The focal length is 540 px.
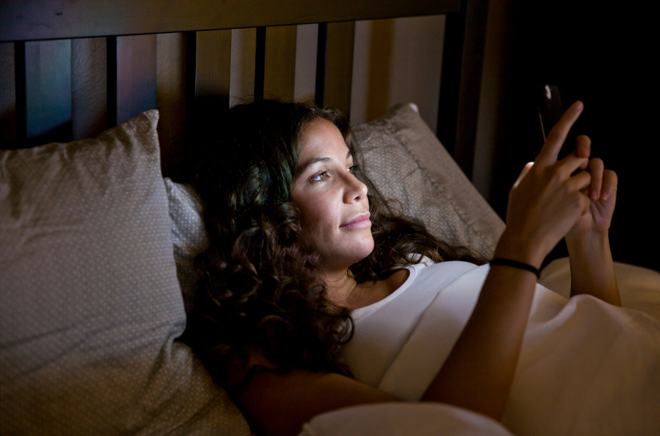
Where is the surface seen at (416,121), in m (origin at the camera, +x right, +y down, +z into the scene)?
(0.25, -0.28, 1.54)

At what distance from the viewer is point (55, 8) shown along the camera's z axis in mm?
937

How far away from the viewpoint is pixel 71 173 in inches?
31.8

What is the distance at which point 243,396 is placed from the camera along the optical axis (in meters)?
0.85

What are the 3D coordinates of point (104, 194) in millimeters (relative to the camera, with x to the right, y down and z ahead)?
(-337, -36, 811)

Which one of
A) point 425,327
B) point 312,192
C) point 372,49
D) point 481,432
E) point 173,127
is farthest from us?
point 372,49

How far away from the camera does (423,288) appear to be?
1.01m

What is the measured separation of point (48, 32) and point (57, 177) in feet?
1.02

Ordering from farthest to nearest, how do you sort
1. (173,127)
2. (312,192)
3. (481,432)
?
1. (173,127)
2. (312,192)
3. (481,432)

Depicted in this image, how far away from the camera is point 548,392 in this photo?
2.64 feet

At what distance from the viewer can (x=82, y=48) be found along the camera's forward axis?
41.9 inches

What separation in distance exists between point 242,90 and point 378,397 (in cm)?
91

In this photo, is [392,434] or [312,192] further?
[312,192]

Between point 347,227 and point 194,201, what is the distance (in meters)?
0.29

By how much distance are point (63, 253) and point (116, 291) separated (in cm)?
9

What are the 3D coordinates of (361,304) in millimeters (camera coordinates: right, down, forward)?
(61, 169, 1060)

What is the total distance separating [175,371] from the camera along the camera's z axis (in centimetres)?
83

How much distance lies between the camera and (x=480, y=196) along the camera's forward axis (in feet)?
5.08

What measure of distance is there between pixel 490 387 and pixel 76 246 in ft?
1.94

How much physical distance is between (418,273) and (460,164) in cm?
91

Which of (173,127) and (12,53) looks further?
(173,127)

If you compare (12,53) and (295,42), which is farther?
(295,42)

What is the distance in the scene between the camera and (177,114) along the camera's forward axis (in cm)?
125
